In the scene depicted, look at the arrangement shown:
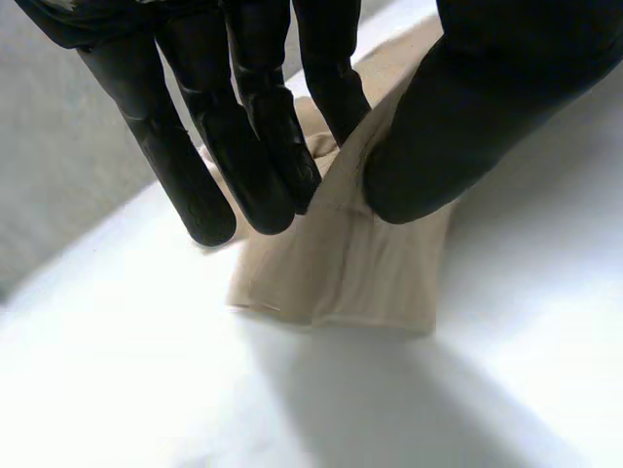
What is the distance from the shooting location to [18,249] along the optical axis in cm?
64.2

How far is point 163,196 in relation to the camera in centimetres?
64.4

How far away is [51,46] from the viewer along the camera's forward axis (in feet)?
1.85

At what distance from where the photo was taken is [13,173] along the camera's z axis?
599 mm

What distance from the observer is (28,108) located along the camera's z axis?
0.58m

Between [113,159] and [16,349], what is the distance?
1.070ft

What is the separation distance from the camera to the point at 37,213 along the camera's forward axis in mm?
635

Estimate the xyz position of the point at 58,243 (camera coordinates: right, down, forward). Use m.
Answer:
(-0.446, 0.011, 0.667)

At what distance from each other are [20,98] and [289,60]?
446 millimetres

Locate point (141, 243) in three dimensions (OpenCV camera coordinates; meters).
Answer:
(-0.258, 0.009, 0.575)

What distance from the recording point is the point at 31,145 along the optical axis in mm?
596

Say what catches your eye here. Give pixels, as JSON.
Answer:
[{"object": "cloth", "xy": [350, 273]}]

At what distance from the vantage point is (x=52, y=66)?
1.878 feet

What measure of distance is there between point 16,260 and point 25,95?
276mm

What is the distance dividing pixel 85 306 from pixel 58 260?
0.604 feet
